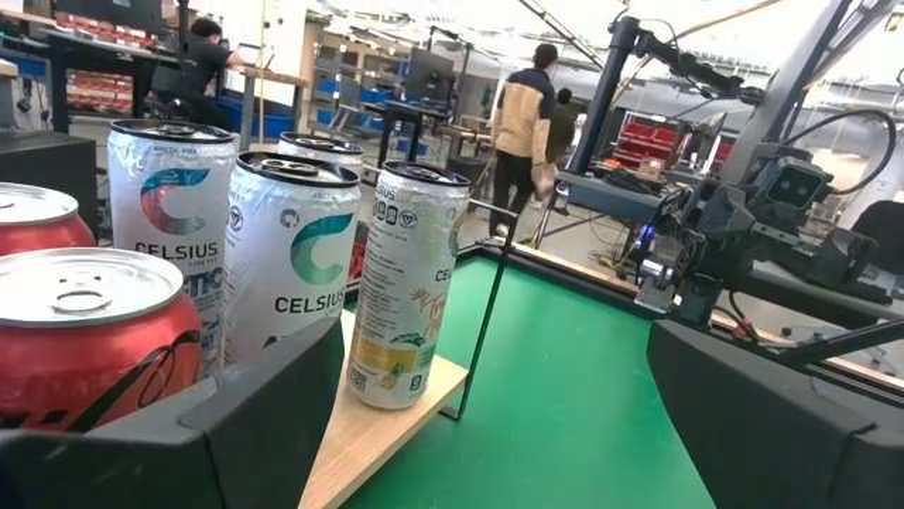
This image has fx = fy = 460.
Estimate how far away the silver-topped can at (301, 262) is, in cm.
19.3
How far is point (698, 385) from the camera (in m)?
0.089
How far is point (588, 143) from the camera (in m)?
1.166
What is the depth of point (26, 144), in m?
1.823
